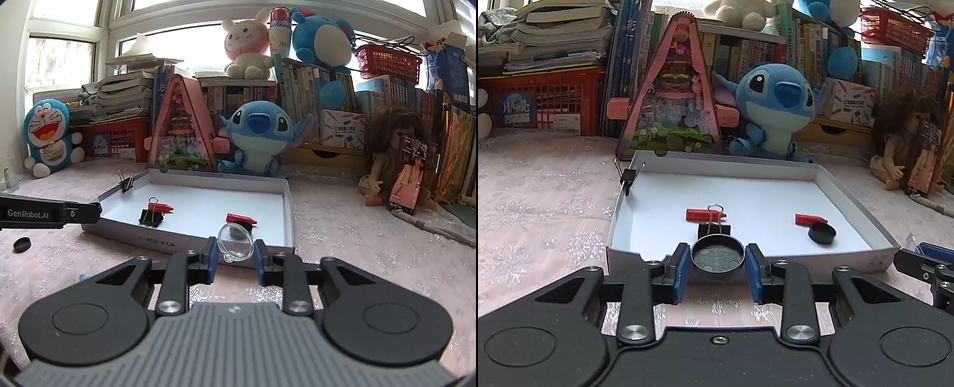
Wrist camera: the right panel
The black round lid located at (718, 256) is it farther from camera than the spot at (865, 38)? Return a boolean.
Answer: false
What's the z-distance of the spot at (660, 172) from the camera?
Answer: 0.413 m
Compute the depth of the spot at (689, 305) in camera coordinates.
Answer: 0.216 m
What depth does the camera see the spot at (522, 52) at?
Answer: 0.394 m
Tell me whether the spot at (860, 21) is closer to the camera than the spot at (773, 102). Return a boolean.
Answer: false
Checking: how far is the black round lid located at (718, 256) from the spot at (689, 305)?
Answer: 0.078 m
